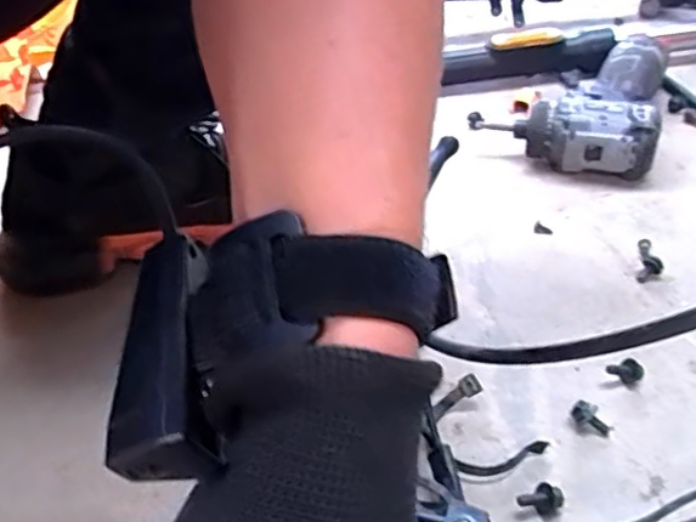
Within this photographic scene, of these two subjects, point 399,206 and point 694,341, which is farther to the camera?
point 694,341

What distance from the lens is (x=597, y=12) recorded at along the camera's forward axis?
0.887 m

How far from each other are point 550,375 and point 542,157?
0.245 m

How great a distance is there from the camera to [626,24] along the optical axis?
859mm

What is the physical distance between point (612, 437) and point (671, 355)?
84 millimetres

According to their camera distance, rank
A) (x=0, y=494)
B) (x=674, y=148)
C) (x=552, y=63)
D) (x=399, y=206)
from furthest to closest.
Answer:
1. (x=552, y=63)
2. (x=674, y=148)
3. (x=0, y=494)
4. (x=399, y=206)

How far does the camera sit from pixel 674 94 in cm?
68.4

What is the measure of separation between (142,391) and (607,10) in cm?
85.6

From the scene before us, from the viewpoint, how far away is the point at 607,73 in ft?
2.170

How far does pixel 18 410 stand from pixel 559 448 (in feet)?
1.026

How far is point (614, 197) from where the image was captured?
1.893 feet

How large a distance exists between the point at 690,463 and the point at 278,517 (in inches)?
11.80

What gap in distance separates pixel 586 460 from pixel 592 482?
0.014 meters

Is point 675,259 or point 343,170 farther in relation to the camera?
point 675,259

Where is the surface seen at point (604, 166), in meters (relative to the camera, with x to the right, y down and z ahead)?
(0.211, -0.078, 0.591)

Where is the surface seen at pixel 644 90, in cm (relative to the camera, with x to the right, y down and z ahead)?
(26.9, -15.5, 65.0)

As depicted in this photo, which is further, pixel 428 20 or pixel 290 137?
pixel 428 20

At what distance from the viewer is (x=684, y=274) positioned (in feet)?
1.641

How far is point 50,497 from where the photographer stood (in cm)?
37.2

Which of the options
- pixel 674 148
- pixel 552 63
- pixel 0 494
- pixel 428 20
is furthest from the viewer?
pixel 552 63

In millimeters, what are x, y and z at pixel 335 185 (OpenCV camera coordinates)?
(-3, -19, 181)

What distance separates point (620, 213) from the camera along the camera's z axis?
562 millimetres

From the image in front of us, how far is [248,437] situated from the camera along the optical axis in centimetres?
16.1
